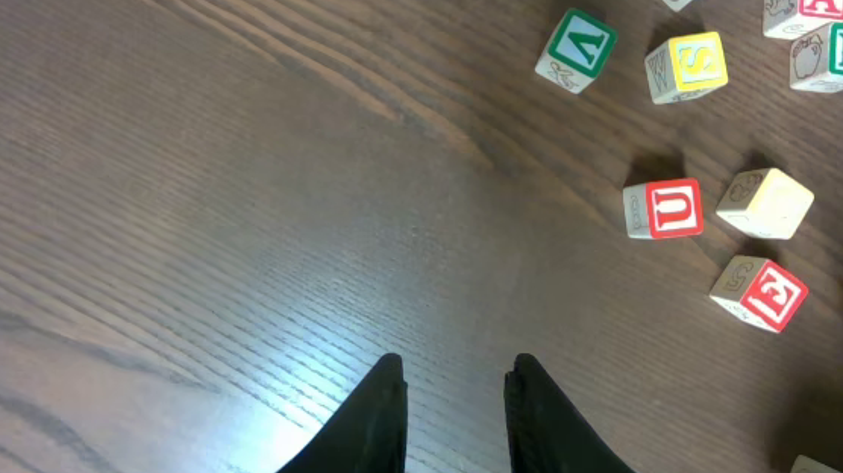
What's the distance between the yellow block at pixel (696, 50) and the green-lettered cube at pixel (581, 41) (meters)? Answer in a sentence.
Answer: Between the yellow block at pixel (696, 50) and the green-lettered cube at pixel (581, 41), the distance is 0.064 m.
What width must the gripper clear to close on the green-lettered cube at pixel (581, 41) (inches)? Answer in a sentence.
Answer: The green-lettered cube at pixel (581, 41) has a width of 1.3 in.
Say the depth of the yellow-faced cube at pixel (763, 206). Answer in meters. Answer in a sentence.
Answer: Along the camera's viewing axis, the yellow-faced cube at pixel (763, 206) is 0.265 m out.
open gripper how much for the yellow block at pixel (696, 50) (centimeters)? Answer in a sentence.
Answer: The yellow block at pixel (696, 50) is roughly 3.0 cm across.
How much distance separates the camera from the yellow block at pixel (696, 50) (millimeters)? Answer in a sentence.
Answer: Looking through the camera, the yellow block at pixel (696, 50) is about 266 mm away.
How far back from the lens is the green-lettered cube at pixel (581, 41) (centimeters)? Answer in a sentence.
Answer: Along the camera's viewing axis, the green-lettered cube at pixel (581, 41) is 26.3 cm out.
